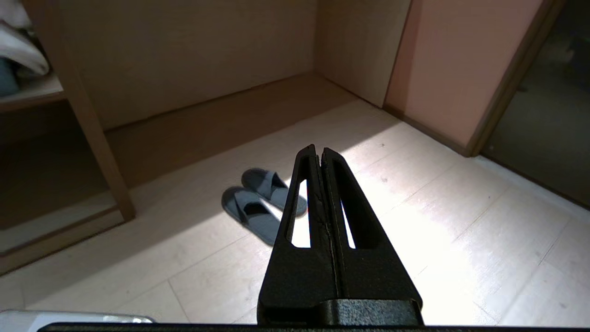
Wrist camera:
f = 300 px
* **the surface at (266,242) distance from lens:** 88 centimetres
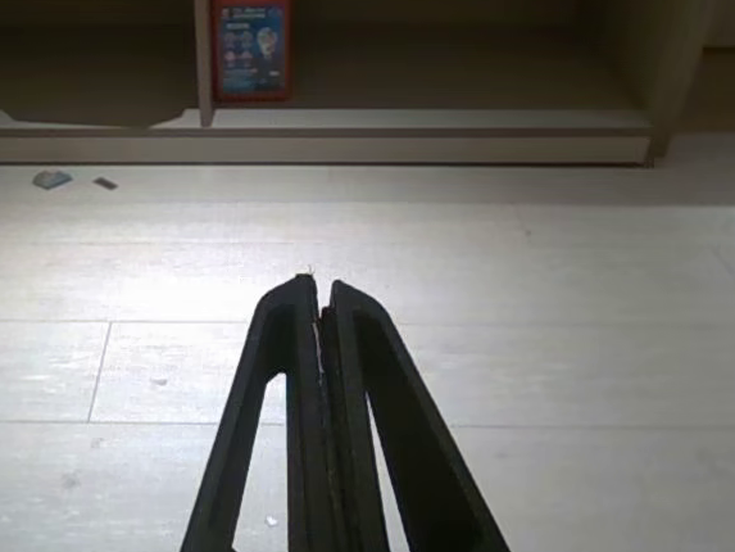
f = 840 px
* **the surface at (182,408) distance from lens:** 102 centimetres
